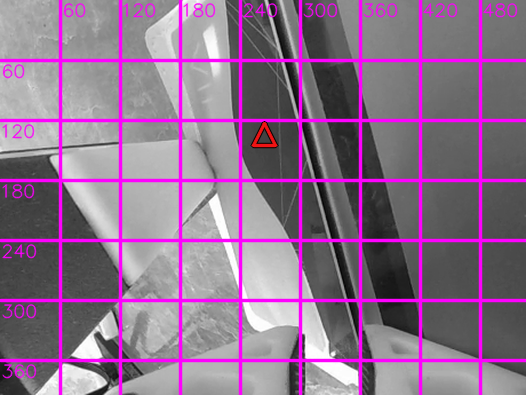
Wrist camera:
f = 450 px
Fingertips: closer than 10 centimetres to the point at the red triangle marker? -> Yes
